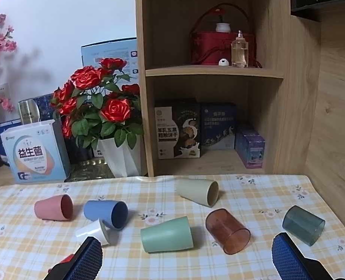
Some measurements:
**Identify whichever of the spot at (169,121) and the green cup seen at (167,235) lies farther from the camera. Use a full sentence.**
Comparing the spot at (169,121) with the green cup seen at (167,235), the object at greater depth is the spot at (169,121).

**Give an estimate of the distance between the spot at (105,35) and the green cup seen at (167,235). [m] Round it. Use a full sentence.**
The distance of the spot at (105,35) from the green cup seen at (167,235) is about 0.86 m.

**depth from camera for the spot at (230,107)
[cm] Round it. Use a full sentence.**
The spot at (230,107) appears at a camera distance of 95 cm.

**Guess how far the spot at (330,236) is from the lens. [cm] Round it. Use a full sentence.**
The spot at (330,236) is at a depth of 44 cm.

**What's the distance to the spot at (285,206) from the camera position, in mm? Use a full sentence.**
From the lens, the spot at (285,206) is about 580 mm away.

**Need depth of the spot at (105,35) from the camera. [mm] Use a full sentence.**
The spot at (105,35) is at a depth of 919 mm.

